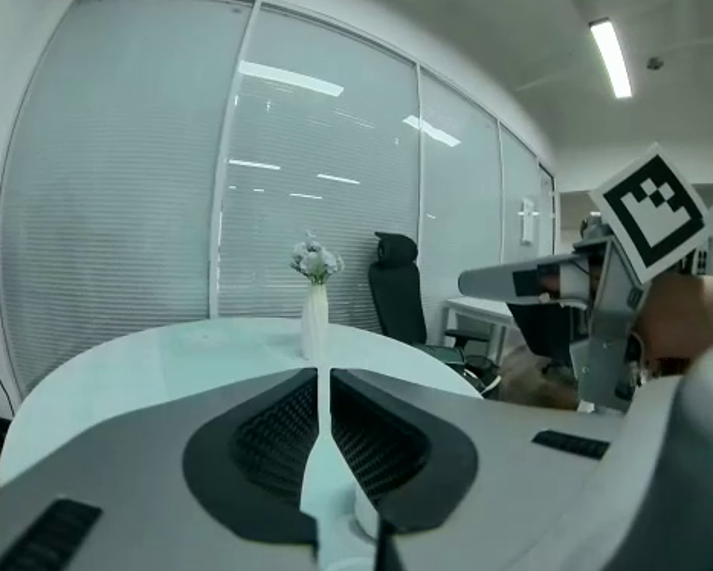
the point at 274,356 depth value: 0.616 m.
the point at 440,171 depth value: 1.406 m.
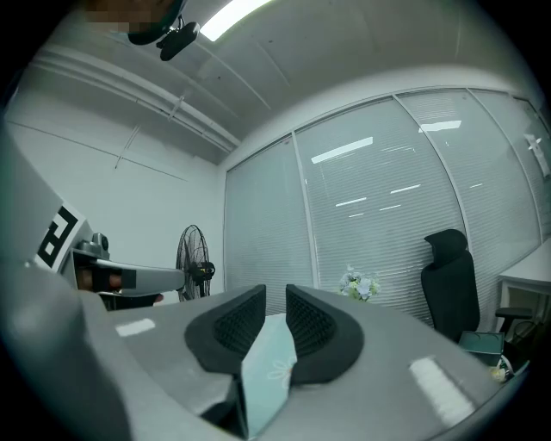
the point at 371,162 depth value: 0.784 m.
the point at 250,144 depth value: 1.625 m.
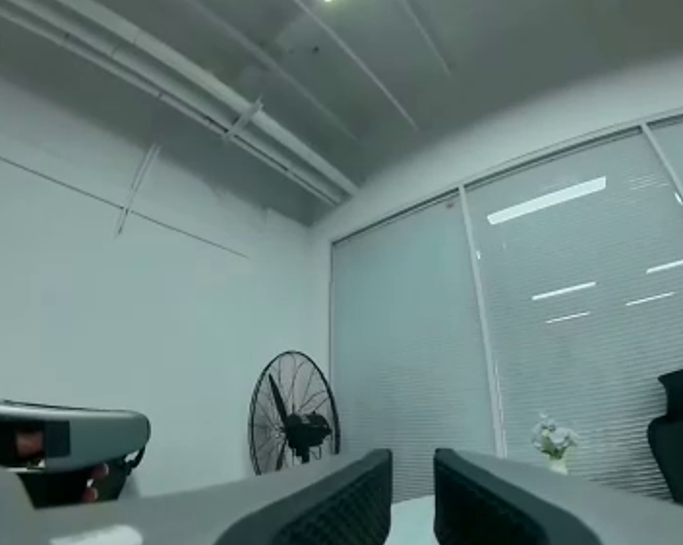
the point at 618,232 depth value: 0.972 m.
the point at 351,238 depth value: 2.239 m.
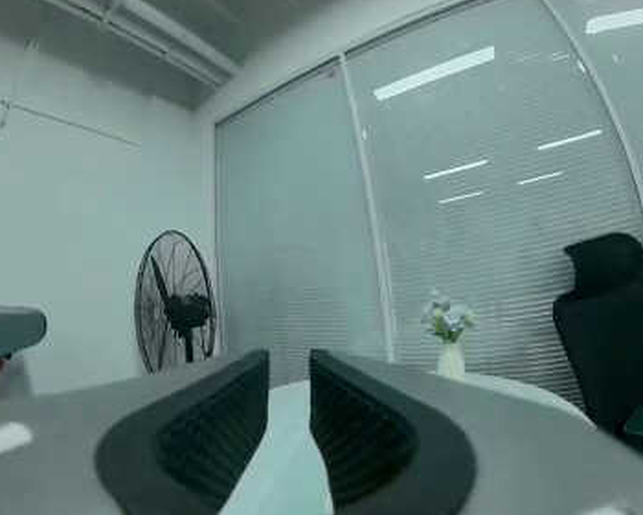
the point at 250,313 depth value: 1.627 m.
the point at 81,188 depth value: 1.251 m.
